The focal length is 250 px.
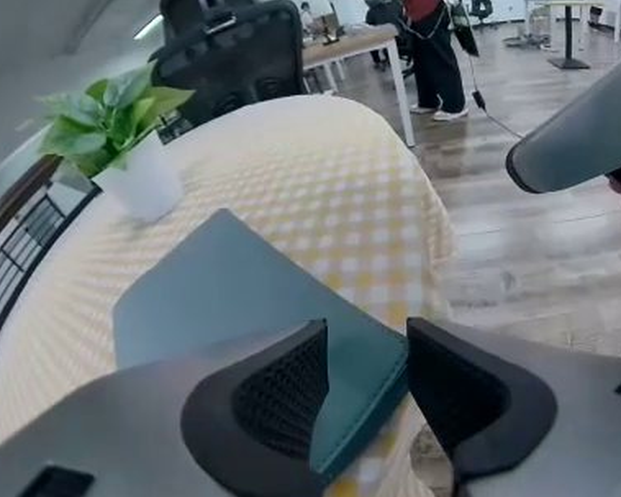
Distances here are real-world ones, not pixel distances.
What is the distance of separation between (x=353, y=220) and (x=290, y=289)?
0.068 meters

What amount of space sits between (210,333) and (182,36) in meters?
0.804

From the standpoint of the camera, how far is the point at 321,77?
304.2 cm

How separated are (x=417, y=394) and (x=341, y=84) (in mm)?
3869

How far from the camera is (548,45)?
165.2cm

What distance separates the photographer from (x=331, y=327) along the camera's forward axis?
133mm

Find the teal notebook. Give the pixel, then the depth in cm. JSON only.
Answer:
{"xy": [238, 284], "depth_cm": 17.0}

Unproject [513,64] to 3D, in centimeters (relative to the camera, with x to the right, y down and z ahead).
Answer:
(225.5, -205.0, 169.9)

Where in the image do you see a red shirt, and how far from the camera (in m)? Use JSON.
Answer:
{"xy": [418, 4], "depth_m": 0.972}

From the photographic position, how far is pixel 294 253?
7.28 inches

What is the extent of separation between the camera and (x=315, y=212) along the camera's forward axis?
20.5 cm

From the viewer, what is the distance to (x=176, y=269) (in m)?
0.206

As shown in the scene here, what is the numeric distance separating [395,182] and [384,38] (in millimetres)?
1359

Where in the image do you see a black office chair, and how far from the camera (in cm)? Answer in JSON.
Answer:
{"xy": [238, 46], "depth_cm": 61.3}

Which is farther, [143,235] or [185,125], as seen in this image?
[185,125]

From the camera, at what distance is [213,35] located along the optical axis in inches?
21.80

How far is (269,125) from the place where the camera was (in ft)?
1.359

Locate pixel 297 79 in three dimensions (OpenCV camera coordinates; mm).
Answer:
(-74, -609, 786)

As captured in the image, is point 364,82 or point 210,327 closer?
point 210,327

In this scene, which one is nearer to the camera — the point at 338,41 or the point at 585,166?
the point at 585,166
